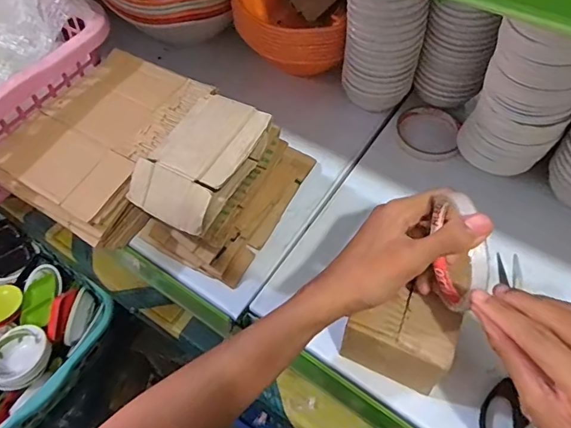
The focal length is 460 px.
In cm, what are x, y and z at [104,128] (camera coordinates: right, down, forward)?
(-19.5, -9.2, 47.8)

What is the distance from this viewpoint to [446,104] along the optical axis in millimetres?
611

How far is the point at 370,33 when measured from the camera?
51.0cm

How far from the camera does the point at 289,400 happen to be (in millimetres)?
554

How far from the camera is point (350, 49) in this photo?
55.0 cm

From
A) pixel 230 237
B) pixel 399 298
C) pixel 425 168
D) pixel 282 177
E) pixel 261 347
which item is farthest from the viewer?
pixel 425 168

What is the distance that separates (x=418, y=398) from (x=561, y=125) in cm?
30.1

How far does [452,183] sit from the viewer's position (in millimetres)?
572

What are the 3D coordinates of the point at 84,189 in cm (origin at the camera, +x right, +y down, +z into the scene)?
(-20.2, -2.4, 44.7)

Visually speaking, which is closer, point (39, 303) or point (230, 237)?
point (230, 237)

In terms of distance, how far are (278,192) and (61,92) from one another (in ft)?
0.912

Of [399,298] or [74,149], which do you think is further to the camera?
[74,149]

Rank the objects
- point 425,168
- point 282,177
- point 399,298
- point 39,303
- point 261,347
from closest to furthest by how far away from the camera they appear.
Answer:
1. point 261,347
2. point 399,298
3. point 282,177
4. point 425,168
5. point 39,303

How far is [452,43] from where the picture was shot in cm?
52.7

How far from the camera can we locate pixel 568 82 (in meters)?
0.431

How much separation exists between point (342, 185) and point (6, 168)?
1.244 feet

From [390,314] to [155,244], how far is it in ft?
0.853

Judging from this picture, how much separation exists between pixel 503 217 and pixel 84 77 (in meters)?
0.531

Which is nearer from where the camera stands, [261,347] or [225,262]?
[261,347]

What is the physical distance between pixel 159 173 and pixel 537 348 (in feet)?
1.044

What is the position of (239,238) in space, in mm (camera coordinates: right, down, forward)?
(-49, 25, 485)

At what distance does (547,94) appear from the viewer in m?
0.443

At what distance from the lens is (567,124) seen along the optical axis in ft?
1.560
